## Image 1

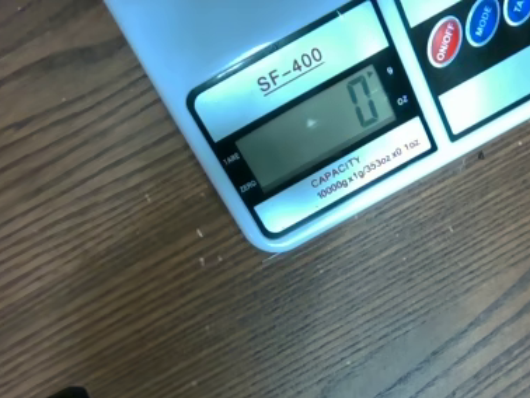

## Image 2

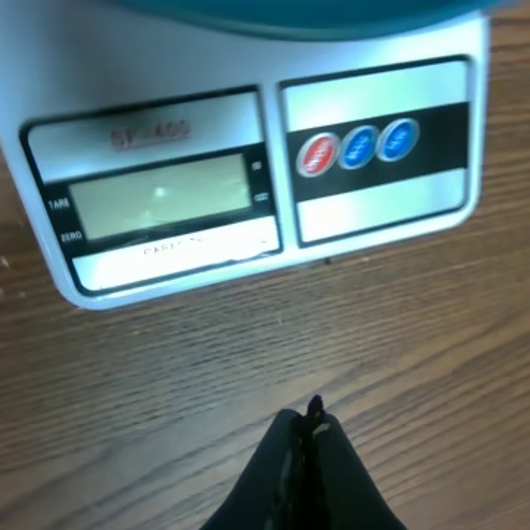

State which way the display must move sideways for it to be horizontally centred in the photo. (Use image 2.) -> right
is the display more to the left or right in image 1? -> right
